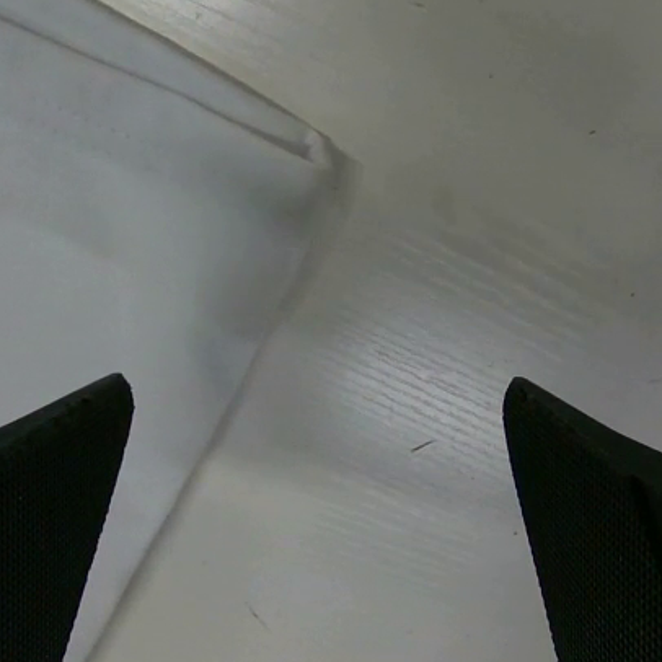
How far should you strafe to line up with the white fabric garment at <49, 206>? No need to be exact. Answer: Left by 70 mm.
